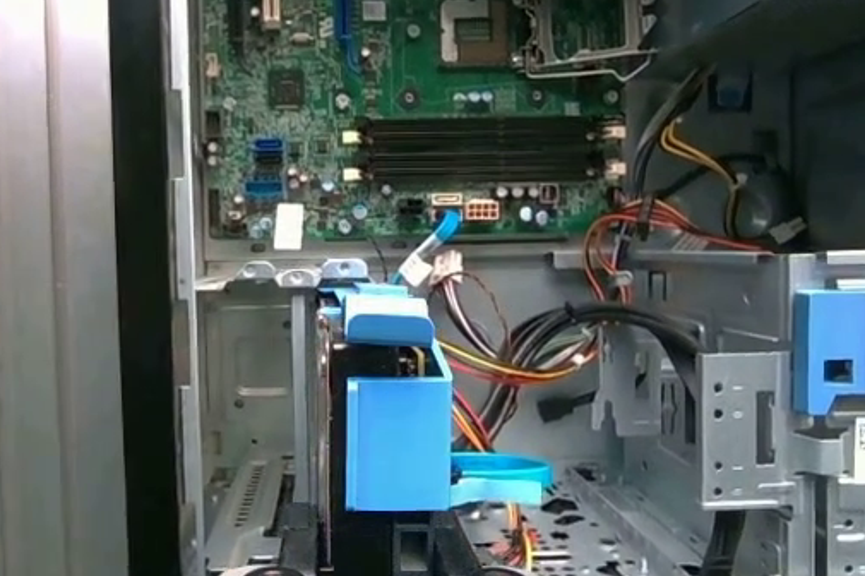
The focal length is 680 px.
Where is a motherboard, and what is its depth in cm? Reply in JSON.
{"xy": [423, 24], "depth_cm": 39.2}
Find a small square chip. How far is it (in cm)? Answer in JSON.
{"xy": [286, 83], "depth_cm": 39.1}
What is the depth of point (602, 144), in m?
0.385
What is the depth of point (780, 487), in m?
0.256
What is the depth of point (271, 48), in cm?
39.2
